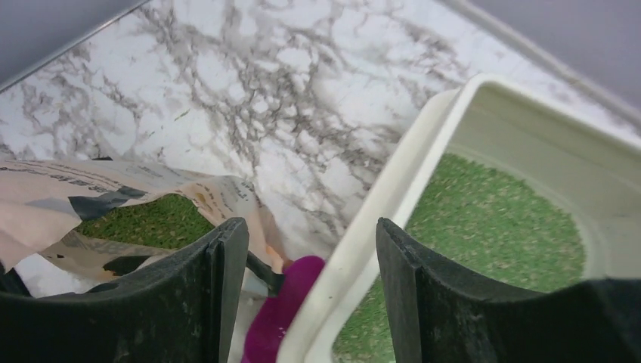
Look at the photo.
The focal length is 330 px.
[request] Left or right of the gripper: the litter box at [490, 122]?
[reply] right
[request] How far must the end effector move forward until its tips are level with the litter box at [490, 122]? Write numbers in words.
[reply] twenty-one centimetres
